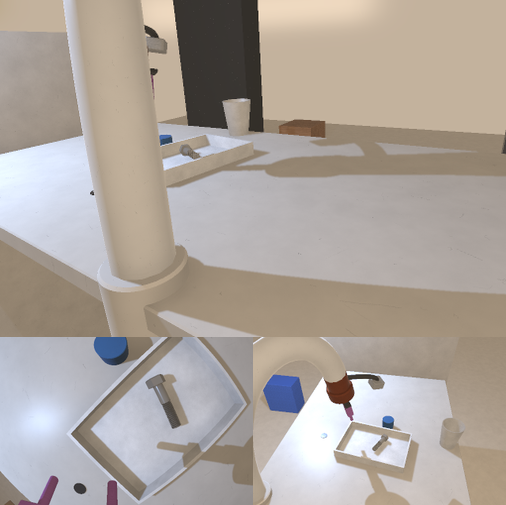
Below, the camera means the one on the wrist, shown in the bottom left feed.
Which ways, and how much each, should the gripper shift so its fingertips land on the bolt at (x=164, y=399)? 10.1 centimeters right, 6.3 centimeters up and 9.2 centimeters forward
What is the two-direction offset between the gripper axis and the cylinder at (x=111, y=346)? 2.8 centimeters right and 13.2 centimeters up
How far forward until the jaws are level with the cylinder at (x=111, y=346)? Approx. 10.3 centimeters
